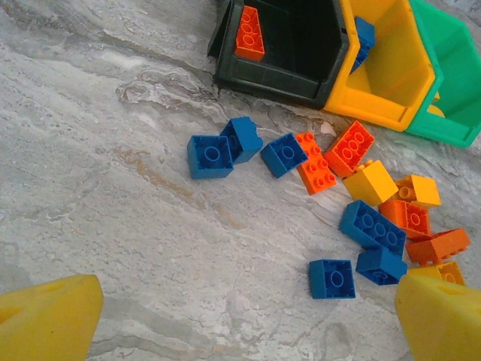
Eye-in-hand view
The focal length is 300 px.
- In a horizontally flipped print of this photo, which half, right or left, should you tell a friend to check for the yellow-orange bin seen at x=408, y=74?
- Left
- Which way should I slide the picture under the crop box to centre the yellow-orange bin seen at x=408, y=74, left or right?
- Left
